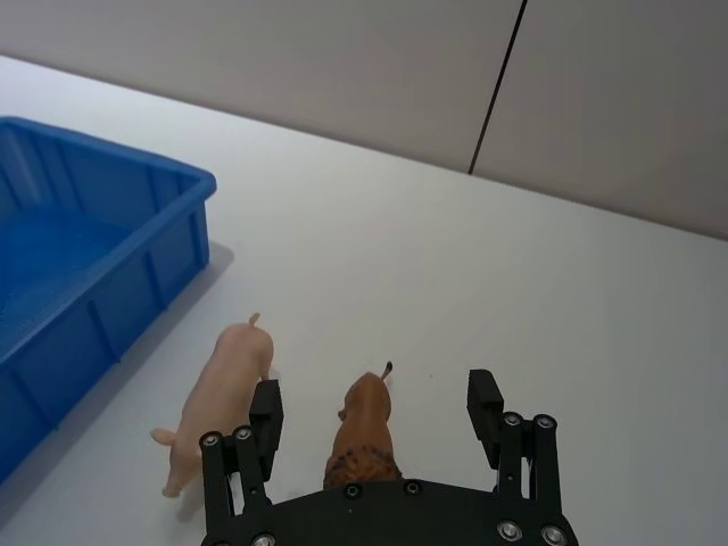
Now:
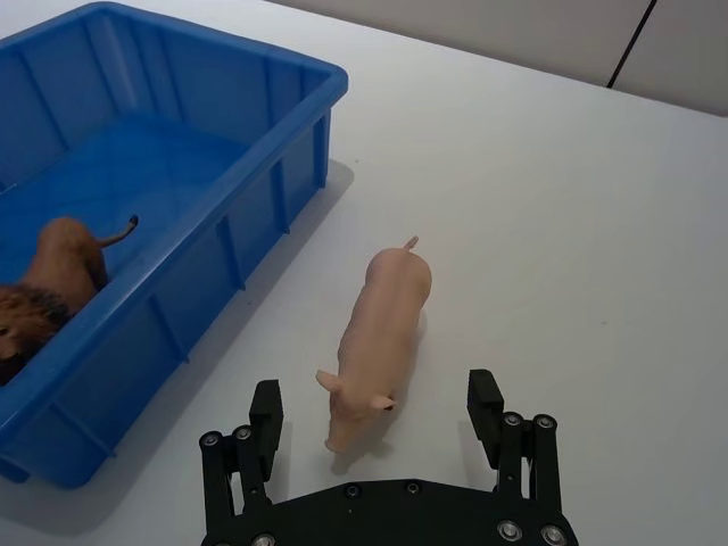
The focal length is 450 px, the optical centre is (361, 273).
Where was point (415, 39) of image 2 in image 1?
[307, 133]
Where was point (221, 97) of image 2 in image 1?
[114, 194]
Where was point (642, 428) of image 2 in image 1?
[451, 461]
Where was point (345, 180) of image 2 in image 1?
[225, 260]
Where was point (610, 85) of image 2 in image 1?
[470, 172]
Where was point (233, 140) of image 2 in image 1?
[127, 229]
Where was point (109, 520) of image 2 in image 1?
out of view
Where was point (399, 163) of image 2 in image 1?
[276, 244]
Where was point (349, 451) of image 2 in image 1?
[197, 498]
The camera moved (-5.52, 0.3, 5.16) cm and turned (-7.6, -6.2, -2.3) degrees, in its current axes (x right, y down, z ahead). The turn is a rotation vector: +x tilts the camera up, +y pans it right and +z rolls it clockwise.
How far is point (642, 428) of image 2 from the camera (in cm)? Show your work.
In image 1: (451, 461)
Lens distortion: small
With the camera's turn undone = (451, 461) rotated by (7.6, 6.2, 2.3) degrees = (491, 402)
Disparity in x = 491 - 642 = -151 px
Pixels from centre = 491 - 361 = 130 px
Depth = (focal length * move right - pixels from centre * move ahead) / disparity = (450 * (-5.52) - 130 * 5.16) / (-151) = (-2484 - 670.8) / (-151) = -3154.8 / (-151) = 20.9 cm
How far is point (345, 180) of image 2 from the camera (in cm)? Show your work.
In image 1: (225, 260)
Lens distortion: small
With the camera's turn undone = (225, 260) rotated by (7.6, 6.2, 2.3) degrees = (277, 196)
Disparity in x = 277 - 345 = -68 px
Pixels from centre = 277 - 361 = -84 px
Depth = (focal length * move right - pixels from centre * move ahead) / disparity = (450 * (-5.52) - (-84) * 5.16) / (-68) = (-2484 - (-433.44)) / (-68) = -2050.56 / (-68) = 30.2 cm
